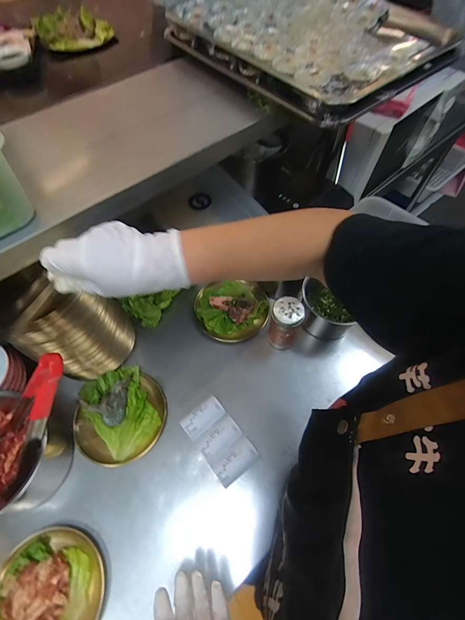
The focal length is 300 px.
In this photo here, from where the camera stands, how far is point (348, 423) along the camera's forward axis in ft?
0.859

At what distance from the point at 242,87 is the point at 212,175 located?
0.209 meters

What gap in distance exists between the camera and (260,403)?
0.596m

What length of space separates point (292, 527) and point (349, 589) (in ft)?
0.208

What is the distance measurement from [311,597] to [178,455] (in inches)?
14.50

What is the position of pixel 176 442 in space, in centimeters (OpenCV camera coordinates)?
(-10.2, 24.0, 54.9)

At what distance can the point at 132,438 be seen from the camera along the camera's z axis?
1.793 feet

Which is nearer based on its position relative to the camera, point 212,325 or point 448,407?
point 448,407

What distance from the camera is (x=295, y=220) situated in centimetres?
34.8

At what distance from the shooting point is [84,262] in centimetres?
30.0

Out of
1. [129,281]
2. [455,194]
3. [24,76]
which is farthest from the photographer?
[455,194]

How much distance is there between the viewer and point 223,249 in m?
0.339

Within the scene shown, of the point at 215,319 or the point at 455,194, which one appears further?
the point at 455,194

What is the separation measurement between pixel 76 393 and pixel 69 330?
0.163 m

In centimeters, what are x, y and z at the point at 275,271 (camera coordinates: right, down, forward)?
(5.2, -4.6, 35.9)

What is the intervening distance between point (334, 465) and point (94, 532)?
1.483 ft

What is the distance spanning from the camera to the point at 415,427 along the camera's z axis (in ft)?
0.698

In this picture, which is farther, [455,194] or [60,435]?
[455,194]

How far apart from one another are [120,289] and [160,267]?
0.160ft

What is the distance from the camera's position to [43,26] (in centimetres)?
69.2

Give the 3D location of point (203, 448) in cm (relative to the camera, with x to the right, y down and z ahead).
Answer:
(-5.0, 24.3, 53.1)

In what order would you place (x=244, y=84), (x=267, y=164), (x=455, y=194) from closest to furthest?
(x=244, y=84) < (x=267, y=164) < (x=455, y=194)

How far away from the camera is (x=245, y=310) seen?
675mm
